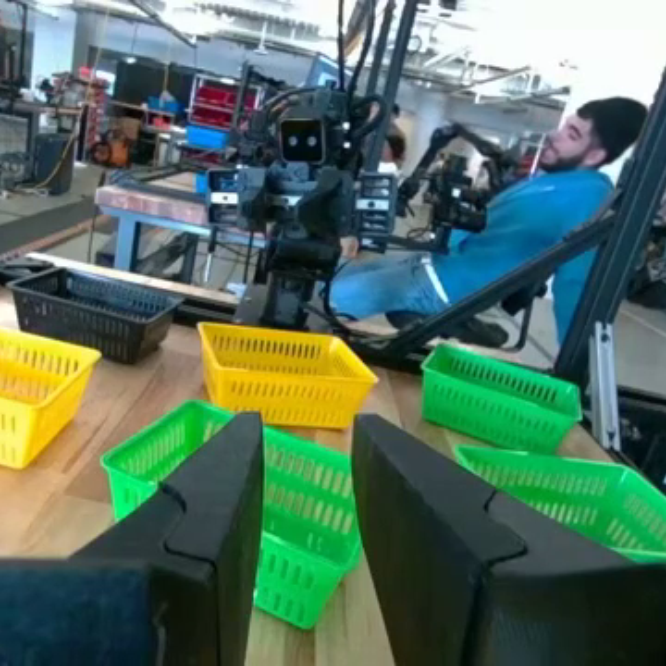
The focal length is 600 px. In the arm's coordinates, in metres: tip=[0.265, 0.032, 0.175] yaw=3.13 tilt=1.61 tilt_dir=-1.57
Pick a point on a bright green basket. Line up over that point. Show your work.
Bright green basket: pixel (293, 515)
Going straight down, the gripper lands: below the picture
Offset right in the picture ~ 0.044 m
Offset up in the picture ~ 0.261 m
Picture right, in the arm's axes = (cos(yaw), sin(yaw)) = (cos(3.13), sin(3.13)) = (-1.000, 0.012)
Picture up, in the arm's axes = (-sin(yaw), cos(yaw)) = (-0.012, -1.000)
Move = offset right * picture right + offset up * picture up = 0.044 * (-1.000, 0.012) + 0.261 * (-0.012, -1.000) = (-0.047, -0.260) m
Target = tip + move = (0.265, 0.032) + (-0.047, -0.260) = (0.218, -0.228) m
Distance to move = sqrt((-0.047)**2 + (-0.260)**2) = 0.264 m
Already lined up (within 0.02 m)? 0.264 >= 0.02, so no
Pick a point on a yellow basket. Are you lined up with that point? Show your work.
Yellow basket: pixel (285, 376)
Going straight down, the gripper lands: below the picture
Offset right in the picture ~ 0.032 m
Offset up in the picture ~ 0.393 m
Picture right, in the arm's axes = (cos(yaw), sin(yaw)) = (cos(3.13), sin(3.13)) = (-1.000, 0.012)
Picture up, in the arm's axes = (-sin(yaw), cos(yaw)) = (-0.012, -1.000)
Move = offset right * picture right + offset up * picture up = 0.032 * (-1.000, 0.012) + 0.393 * (-0.012, -1.000) = (-0.037, -0.393) m
Target = tip + move = (0.265, 0.032) + (-0.037, -0.393) = (0.228, -0.361) m
Distance to move = sqrt((-0.037)**2 + (-0.393)**2) = 0.395 m
Lined up (within 0.02 m)? 0.395 >= 0.02, so no
